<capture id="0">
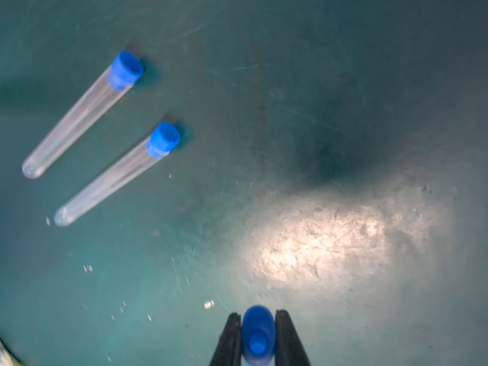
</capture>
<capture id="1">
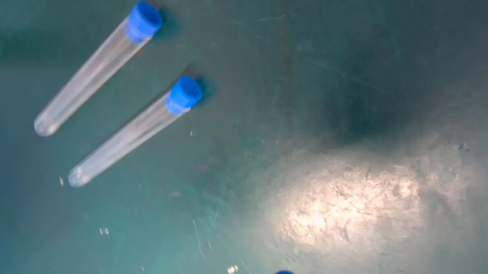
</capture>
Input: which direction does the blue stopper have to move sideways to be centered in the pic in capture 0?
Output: Right
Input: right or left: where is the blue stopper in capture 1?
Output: Left
